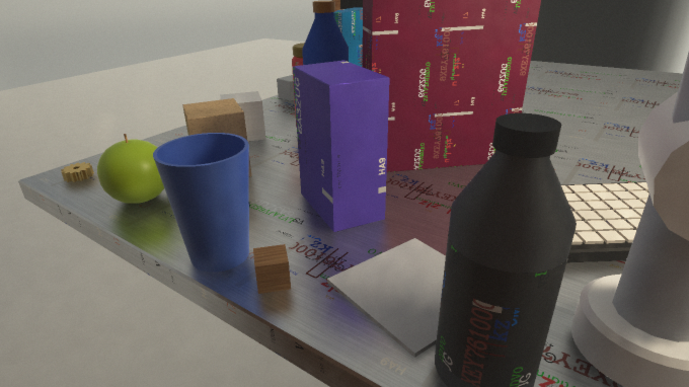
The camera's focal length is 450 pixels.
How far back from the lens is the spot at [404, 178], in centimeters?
57.2
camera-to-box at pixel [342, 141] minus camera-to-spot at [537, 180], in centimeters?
19.5
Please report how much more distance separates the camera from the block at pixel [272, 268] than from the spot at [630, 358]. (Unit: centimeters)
8.9
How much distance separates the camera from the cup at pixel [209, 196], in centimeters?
35.9
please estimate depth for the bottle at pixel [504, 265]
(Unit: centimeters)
23.1
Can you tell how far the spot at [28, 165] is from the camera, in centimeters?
242.4
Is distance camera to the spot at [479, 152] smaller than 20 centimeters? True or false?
false
